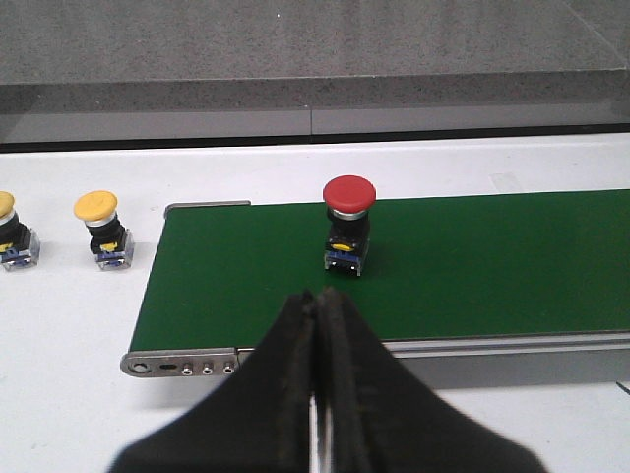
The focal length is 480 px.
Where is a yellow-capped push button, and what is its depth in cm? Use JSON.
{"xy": [96, 204], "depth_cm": 44.6}
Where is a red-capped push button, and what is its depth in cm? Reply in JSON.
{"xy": [348, 194], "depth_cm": 34.8}
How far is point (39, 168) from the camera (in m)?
0.605
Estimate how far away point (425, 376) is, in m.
0.395
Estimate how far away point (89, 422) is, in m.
0.372
